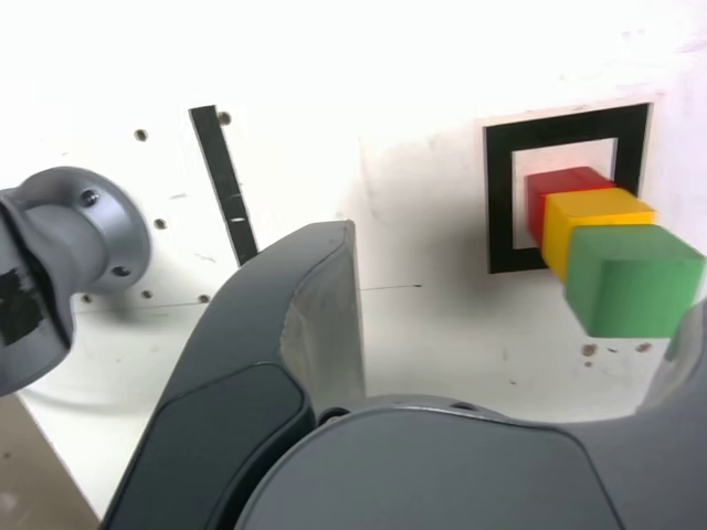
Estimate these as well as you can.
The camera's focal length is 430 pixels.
Prompt: Find the depth of pixel x=677, y=171. Reply in plain English.
Response: I'd estimate 0.273 metres.

Prompt: Find the depth of pixel x=607, y=42. Reply in plain English.
Response: 0.245 metres or so.

Prompt: What distance is pixel x=270, y=181 from the camera at? Reply in plain English.
Response: 0.305 metres, roughly.

Prompt: ok so pixel x=22, y=288 and pixel x=111, y=444, which one is further away from the camera in this shot
Reply in plain English.
Response: Pixel x=111, y=444 is the more distant one.

Prompt: Depth of pixel x=414, y=179 from the viewer? Reply in plain English.
Response: About 0.293 metres from the camera.

Prompt: what's the real distance pixel x=22, y=288 to pixel x=677, y=171
Reply in plain English.
Response: Estimated: 0.405 metres.

